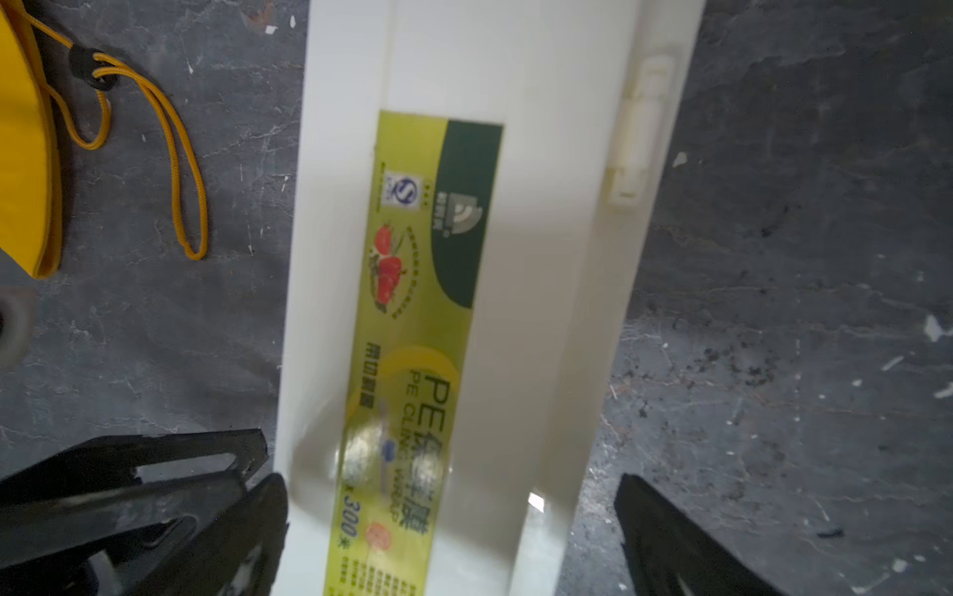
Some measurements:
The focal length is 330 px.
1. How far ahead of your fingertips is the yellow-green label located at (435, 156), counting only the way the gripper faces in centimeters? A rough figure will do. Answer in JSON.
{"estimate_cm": 2}
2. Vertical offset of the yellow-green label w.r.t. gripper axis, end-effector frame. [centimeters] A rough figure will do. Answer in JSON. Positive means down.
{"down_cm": -8}
